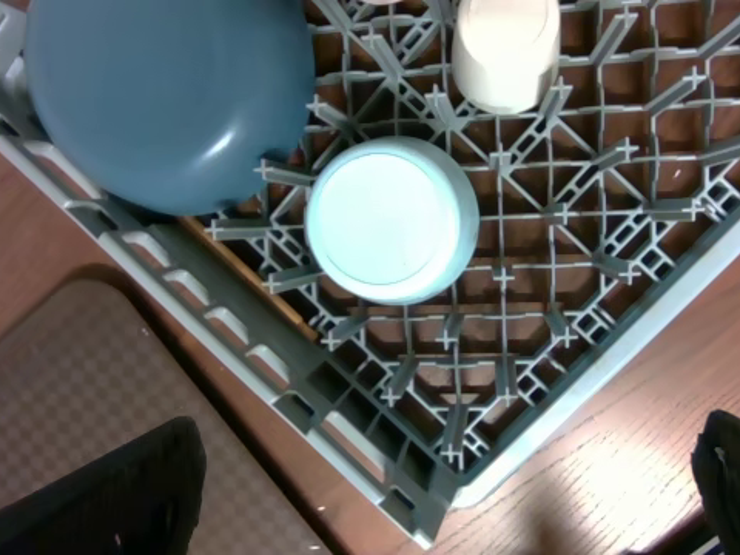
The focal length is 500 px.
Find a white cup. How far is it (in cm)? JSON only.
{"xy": [504, 43], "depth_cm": 28.2}
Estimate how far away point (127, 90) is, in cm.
31.4
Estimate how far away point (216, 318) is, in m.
0.356
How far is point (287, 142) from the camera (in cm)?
34.2
